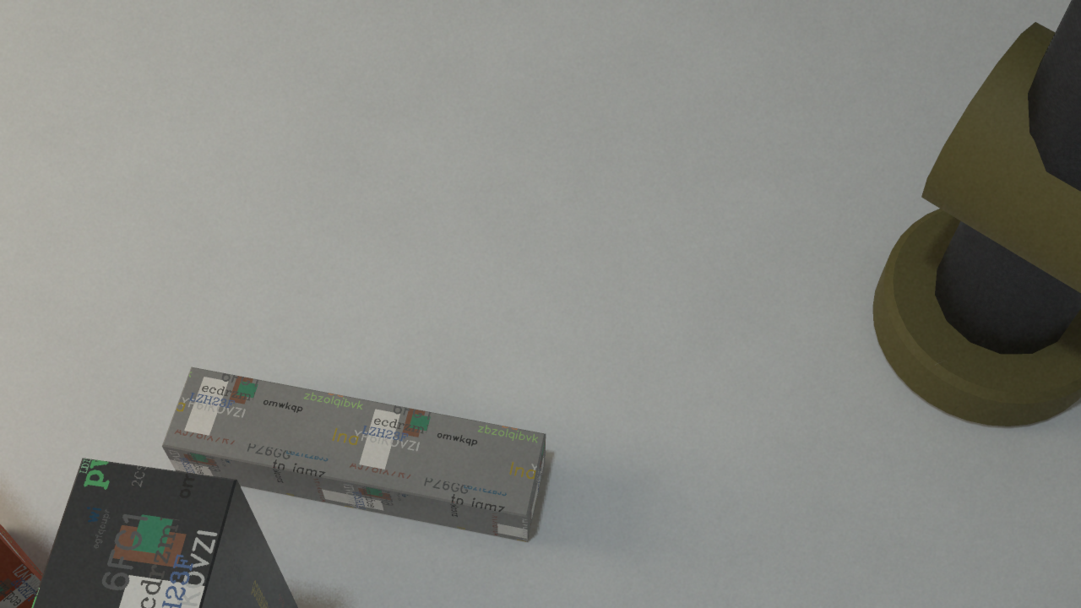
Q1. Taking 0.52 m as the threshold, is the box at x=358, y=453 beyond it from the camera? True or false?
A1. true

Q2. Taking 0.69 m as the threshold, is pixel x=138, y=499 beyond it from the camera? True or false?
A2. false

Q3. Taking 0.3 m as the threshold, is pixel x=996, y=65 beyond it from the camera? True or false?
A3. true

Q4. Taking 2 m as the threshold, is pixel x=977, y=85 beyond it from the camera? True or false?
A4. false

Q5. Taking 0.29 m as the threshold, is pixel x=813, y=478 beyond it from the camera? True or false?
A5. true

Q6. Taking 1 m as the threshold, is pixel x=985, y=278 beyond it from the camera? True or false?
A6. false

